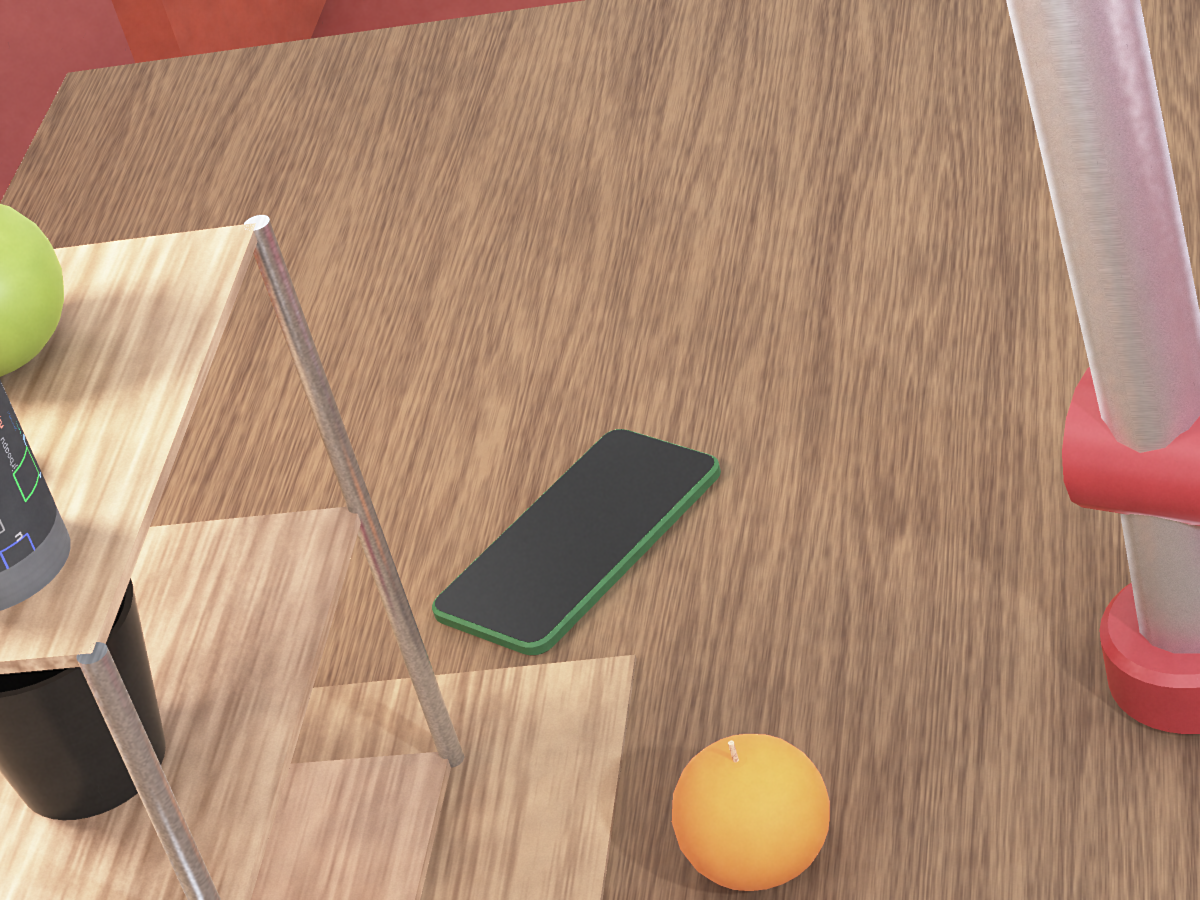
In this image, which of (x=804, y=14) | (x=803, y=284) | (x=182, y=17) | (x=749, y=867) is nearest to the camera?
(x=749, y=867)

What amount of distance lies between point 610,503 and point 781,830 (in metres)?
0.295

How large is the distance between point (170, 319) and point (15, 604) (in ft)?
0.535

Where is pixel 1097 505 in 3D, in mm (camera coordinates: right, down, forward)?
(204, 23, 1204)

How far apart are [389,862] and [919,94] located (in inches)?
24.91

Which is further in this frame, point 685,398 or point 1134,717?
point 685,398

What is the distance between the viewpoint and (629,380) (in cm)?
155.2

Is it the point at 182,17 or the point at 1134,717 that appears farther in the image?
the point at 182,17

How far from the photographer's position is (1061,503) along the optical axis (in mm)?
1391

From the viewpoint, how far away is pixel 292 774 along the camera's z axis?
135.5 centimetres

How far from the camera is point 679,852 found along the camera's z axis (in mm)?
1269

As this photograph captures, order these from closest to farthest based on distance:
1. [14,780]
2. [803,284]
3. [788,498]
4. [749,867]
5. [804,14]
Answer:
[14,780] < [749,867] < [788,498] < [803,284] < [804,14]

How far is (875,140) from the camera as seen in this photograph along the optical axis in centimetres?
168.0

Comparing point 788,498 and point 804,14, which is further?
point 804,14

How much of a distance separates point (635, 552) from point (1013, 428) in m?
0.197

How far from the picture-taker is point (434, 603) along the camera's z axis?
1.430 metres

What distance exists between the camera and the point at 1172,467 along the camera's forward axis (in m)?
1.170

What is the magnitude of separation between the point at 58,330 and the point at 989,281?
0.583 m

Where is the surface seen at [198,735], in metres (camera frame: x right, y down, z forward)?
(-0.159, 0.113, 1.160)

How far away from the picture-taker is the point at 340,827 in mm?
1319

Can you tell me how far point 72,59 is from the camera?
141.60 inches

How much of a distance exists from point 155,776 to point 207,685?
0.595 ft

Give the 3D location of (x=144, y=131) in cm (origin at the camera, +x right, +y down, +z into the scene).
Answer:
(-29.4, -20.6, 189.3)
